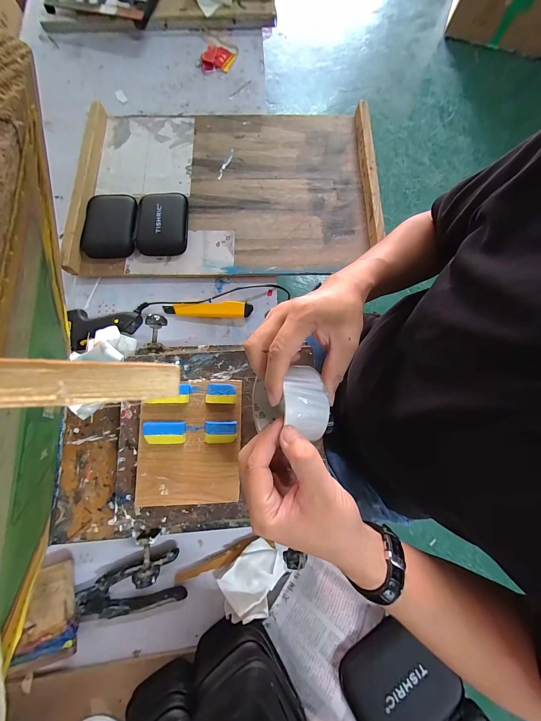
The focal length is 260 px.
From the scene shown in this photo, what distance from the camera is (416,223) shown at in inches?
13.94

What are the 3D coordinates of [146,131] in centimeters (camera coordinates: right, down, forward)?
(-27.5, -50.8, 54.3)

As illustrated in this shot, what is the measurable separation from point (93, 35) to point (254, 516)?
107.2 cm

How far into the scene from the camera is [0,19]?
0.938 meters

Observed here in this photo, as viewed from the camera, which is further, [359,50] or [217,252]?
[359,50]

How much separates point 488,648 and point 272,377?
293 mm

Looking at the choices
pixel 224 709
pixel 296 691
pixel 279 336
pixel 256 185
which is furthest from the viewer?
pixel 256 185

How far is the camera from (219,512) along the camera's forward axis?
0.358 meters

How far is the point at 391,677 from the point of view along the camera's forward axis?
0.342m

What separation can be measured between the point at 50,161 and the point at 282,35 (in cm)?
175.9

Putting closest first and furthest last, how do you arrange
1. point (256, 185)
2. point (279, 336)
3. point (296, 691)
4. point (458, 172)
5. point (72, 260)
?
point (279, 336) → point (296, 691) → point (72, 260) → point (256, 185) → point (458, 172)

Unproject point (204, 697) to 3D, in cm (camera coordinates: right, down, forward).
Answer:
(-7.6, 38.0, 30.8)

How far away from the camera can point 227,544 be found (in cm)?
41.4

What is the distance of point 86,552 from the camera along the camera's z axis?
1.325ft

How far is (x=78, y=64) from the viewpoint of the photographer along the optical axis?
55.2cm

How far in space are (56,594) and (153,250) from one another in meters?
0.559

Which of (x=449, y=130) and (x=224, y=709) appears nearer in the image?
(x=224, y=709)

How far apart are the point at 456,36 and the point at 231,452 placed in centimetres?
270.6

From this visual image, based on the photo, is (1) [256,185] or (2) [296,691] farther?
(1) [256,185]

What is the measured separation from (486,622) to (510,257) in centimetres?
31.5

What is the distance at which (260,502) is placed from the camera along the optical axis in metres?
0.220

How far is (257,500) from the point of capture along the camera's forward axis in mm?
221

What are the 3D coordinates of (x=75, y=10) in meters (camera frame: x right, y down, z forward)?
(-0.455, -0.816, 0.556)
